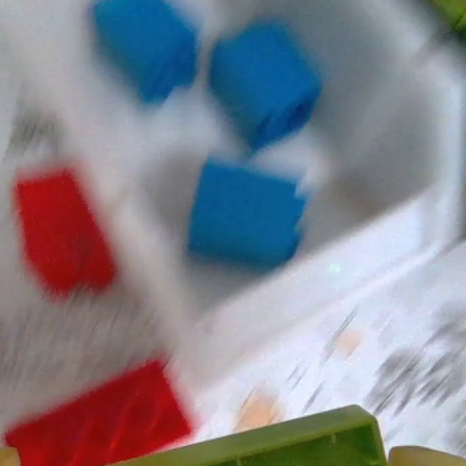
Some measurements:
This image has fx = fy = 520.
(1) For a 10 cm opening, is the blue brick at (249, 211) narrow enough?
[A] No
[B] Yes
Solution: [B]
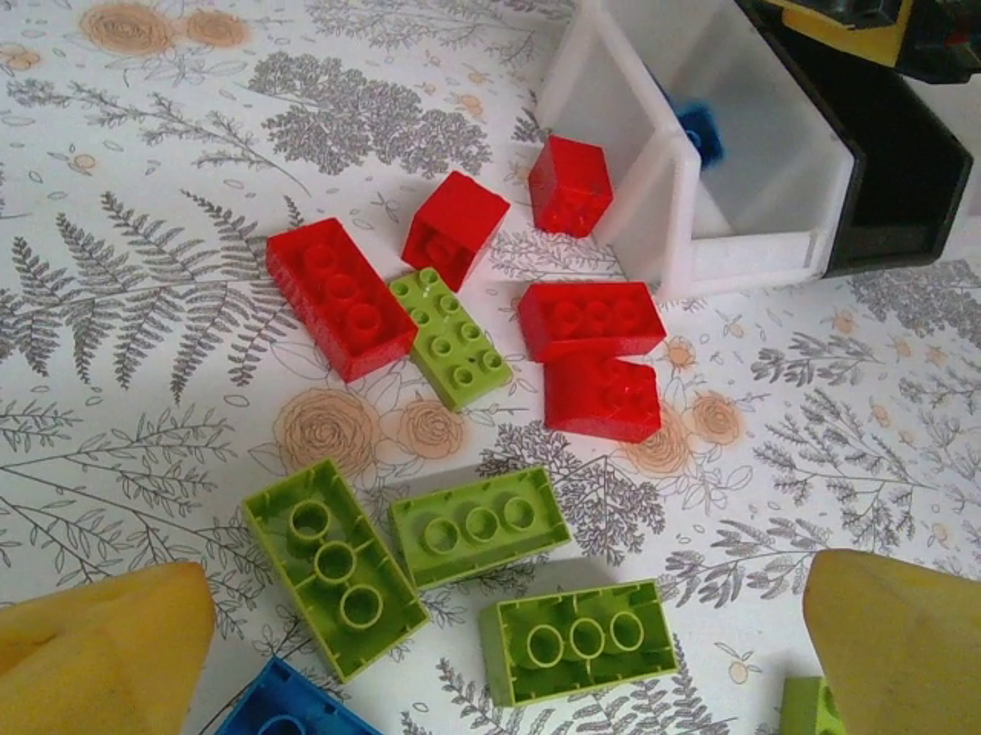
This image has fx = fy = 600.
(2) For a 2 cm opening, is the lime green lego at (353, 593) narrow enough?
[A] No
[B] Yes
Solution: [A]
